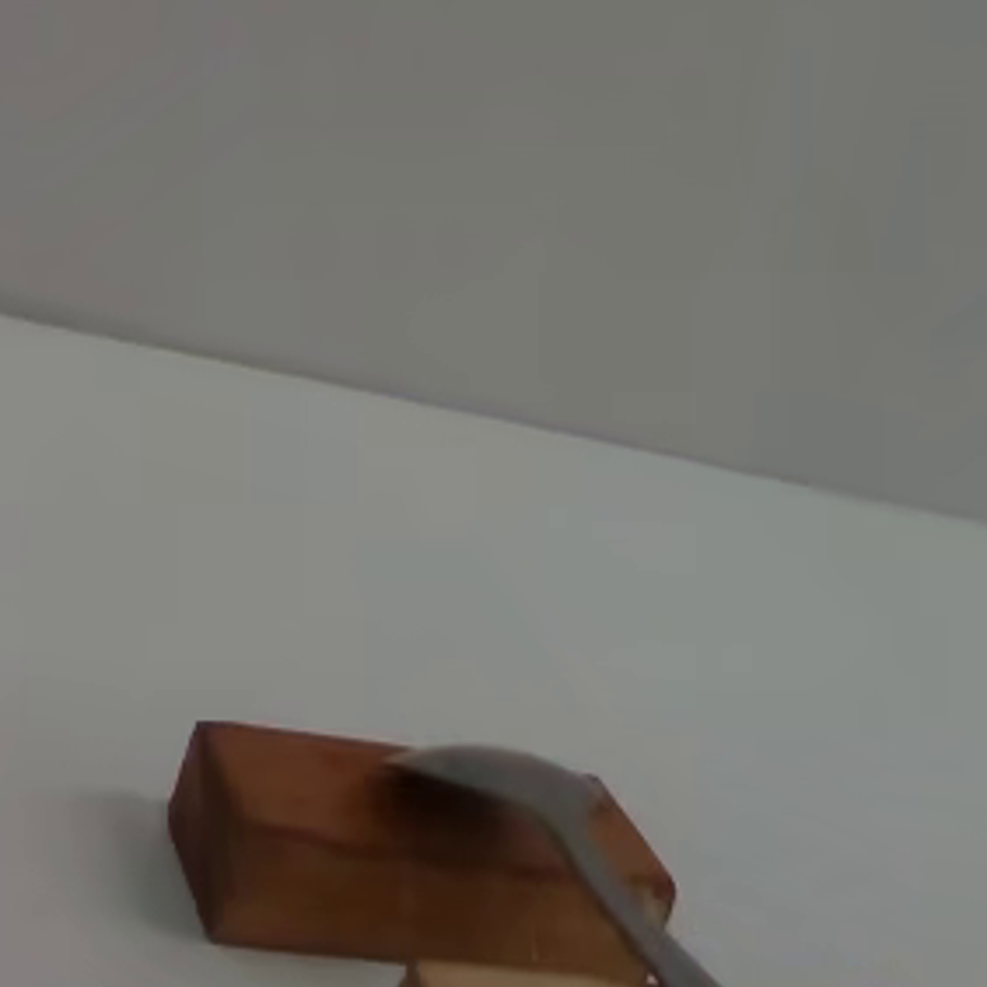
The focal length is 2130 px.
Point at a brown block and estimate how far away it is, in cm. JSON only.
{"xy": [330, 855], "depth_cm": 25.9}
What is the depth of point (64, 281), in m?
0.509
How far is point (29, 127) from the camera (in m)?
0.494
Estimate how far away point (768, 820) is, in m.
0.351
